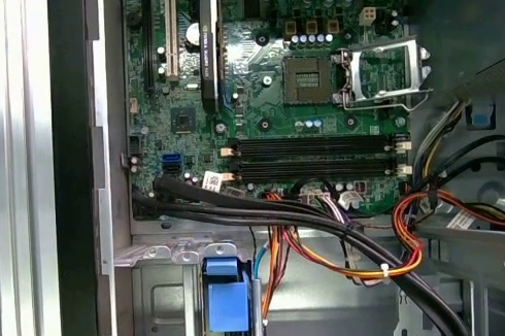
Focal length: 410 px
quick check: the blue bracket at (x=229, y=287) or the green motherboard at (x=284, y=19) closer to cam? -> Going with the blue bracket.
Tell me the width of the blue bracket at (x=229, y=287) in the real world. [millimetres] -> I'd estimate 22mm.
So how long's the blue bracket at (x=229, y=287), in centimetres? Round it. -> close to 4cm
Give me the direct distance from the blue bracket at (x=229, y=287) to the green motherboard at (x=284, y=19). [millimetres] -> approx 256mm
